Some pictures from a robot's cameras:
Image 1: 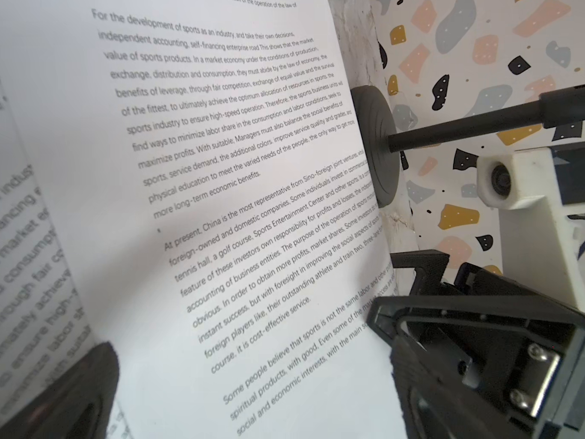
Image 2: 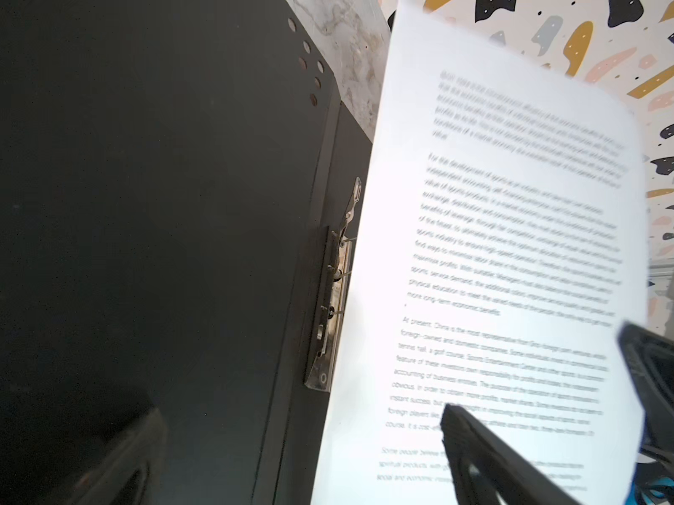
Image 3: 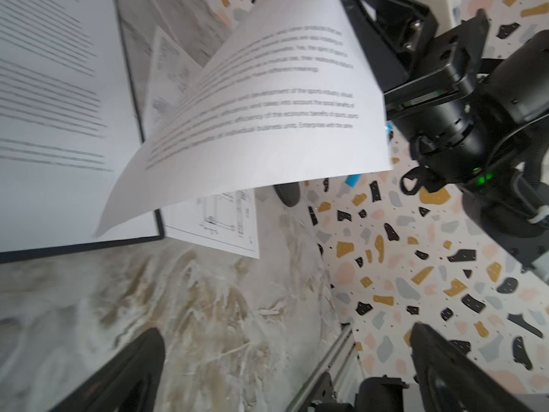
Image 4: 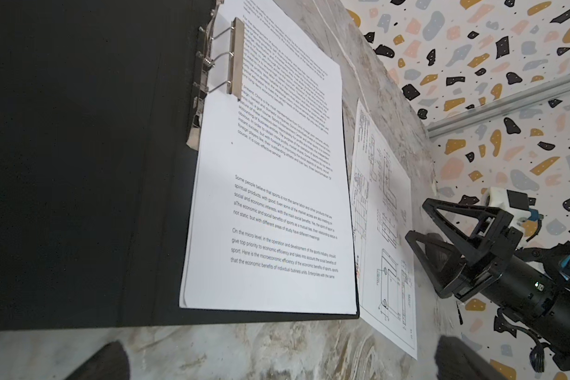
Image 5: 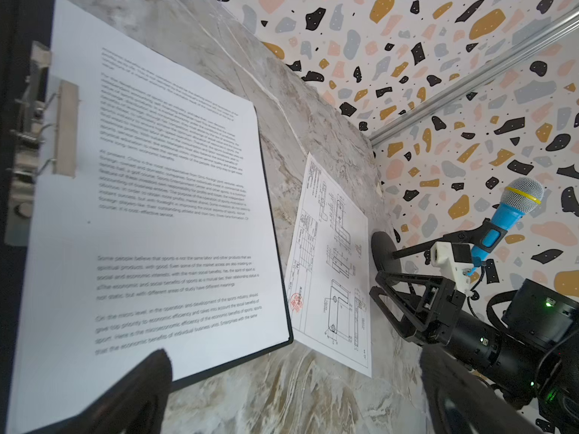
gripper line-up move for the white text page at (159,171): left 12.3 cm, up 2.3 cm
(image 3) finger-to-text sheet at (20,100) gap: 26.4 cm
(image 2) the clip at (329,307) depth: 17.4 cm
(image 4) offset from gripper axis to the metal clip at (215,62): left 5.0 cm, up 5.7 cm
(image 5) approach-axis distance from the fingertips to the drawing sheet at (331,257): 27.5 cm
